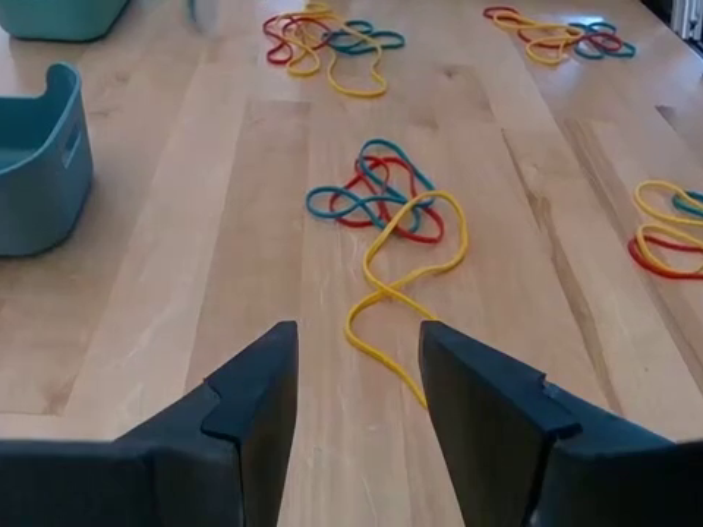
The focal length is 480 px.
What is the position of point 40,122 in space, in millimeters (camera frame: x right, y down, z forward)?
(-181, -83, 263)

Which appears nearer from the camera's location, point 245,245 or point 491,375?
point 491,375

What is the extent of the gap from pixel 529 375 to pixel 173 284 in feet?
0.632

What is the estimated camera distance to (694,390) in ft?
0.750

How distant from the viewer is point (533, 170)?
1.077 ft

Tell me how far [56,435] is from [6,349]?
51 millimetres

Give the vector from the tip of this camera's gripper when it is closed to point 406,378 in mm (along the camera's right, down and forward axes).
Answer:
(22, 30, 102)

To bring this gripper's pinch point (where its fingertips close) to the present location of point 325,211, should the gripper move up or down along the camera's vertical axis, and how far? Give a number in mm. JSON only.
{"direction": "up", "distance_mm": 51}

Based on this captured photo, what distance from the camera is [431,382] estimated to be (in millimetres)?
103

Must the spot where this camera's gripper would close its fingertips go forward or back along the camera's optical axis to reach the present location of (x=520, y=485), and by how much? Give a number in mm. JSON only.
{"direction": "back", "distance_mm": 43}

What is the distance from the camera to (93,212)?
0.257m

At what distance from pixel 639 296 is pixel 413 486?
166mm

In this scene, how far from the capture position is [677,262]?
283 millimetres

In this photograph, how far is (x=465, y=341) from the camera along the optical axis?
3.70 inches

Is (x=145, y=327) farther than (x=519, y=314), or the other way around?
(x=519, y=314)

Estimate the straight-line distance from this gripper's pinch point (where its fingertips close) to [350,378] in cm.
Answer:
10.5

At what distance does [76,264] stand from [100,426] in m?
0.092

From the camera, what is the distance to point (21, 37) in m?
0.371

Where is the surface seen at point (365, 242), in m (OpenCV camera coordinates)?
(0.007, -0.012, 0.266)

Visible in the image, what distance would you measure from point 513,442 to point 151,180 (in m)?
0.266

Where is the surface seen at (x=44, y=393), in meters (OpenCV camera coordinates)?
(-0.128, 0.054, 0.187)

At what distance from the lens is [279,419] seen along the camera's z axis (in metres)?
0.079

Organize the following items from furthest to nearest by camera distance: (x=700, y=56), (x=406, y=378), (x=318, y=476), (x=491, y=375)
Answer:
1. (x=700, y=56)
2. (x=406, y=378)
3. (x=318, y=476)
4. (x=491, y=375)

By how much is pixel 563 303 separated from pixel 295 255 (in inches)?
5.59

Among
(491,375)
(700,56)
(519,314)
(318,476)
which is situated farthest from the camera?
(700,56)

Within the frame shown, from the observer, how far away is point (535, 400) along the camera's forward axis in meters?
0.070

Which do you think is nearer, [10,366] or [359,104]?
[10,366]
